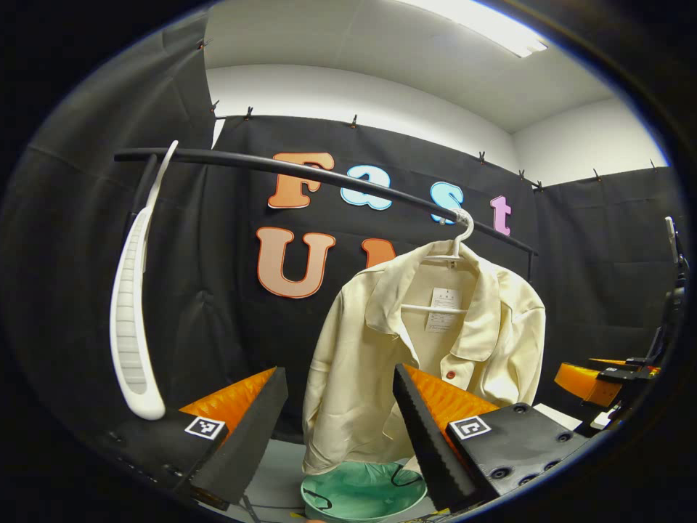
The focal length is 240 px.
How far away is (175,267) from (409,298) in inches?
31.57

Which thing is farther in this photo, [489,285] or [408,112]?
[408,112]

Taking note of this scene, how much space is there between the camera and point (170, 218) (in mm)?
631

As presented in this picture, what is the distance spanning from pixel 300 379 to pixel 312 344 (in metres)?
0.21

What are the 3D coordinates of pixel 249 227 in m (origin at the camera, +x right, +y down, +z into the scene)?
(-0.417, -0.164, 0.907)

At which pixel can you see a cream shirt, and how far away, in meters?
[377,349], 0.378 meters

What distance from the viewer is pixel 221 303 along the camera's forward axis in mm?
888

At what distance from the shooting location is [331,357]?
1.231ft

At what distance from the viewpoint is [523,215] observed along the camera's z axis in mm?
966

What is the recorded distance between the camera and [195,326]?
2.512 ft

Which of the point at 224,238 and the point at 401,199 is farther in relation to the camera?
the point at 224,238

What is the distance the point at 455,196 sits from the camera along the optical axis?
98.9 cm

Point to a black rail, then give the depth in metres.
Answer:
[312,174], 0.252 metres

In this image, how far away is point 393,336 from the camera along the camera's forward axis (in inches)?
13.79

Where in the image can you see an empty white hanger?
(131, 319)

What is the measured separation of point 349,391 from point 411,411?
319 mm

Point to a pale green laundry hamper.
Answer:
[363, 490]

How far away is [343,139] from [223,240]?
0.78 m

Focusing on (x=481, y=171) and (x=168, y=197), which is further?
(x=481, y=171)

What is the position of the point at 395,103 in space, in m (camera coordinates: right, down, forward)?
(0.318, -1.175, 1.167)

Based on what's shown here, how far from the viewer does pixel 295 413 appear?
2.986 ft
